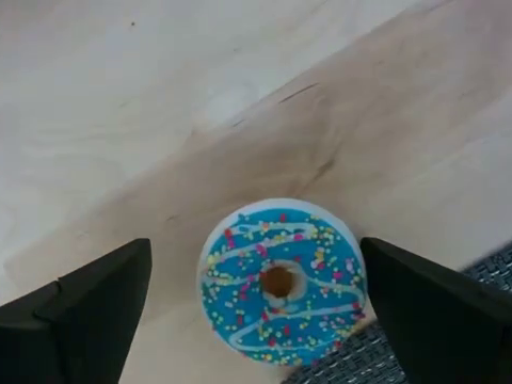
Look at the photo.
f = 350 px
Operator: Does the blue sprinkled donut stretch wider than 3 centimetres?
Robot: yes
Operator: Where along the depth axis is the blue sprinkled donut, counting from the camera?
Robot: 9.0 centimetres
